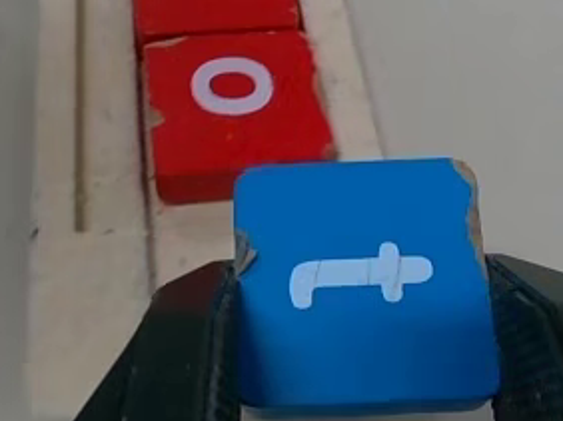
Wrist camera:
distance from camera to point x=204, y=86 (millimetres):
140
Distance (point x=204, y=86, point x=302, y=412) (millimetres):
68
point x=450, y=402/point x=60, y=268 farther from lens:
point x=60, y=268
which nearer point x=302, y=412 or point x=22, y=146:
point x=302, y=412
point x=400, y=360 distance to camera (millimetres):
90
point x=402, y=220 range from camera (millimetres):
97
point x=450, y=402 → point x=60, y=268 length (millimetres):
67
